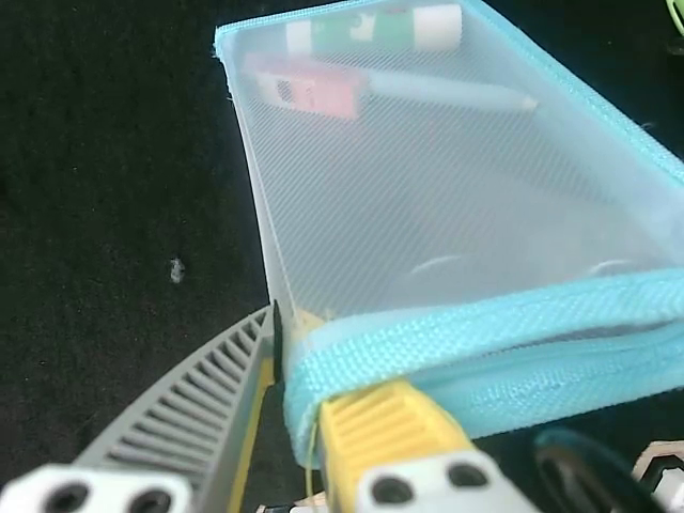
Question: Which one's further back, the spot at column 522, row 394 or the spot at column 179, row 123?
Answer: The spot at column 179, row 123

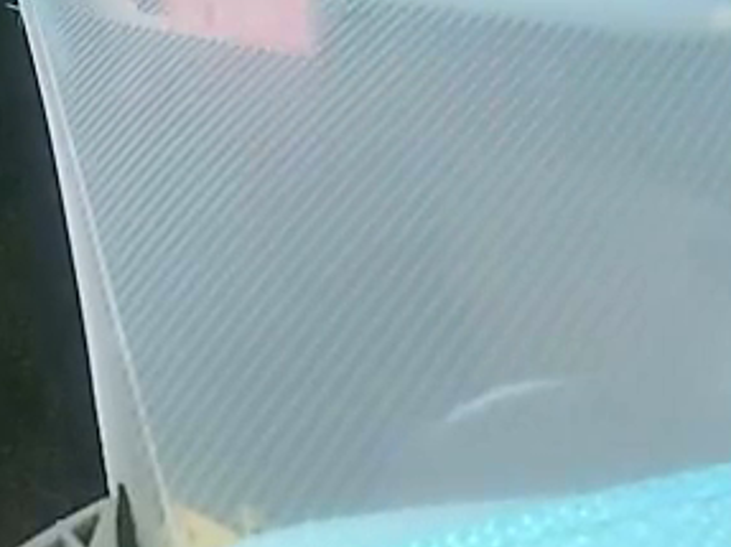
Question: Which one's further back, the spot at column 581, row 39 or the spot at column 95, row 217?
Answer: The spot at column 581, row 39

